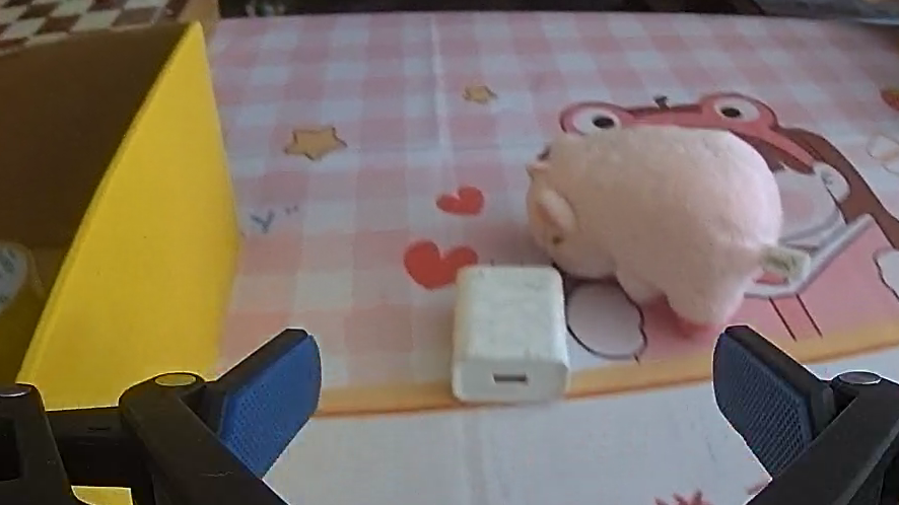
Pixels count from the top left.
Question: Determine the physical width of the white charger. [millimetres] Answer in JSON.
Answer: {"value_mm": 44}

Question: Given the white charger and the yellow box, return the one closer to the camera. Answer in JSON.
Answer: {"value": "yellow box"}

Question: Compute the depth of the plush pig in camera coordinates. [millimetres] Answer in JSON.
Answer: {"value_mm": 290}

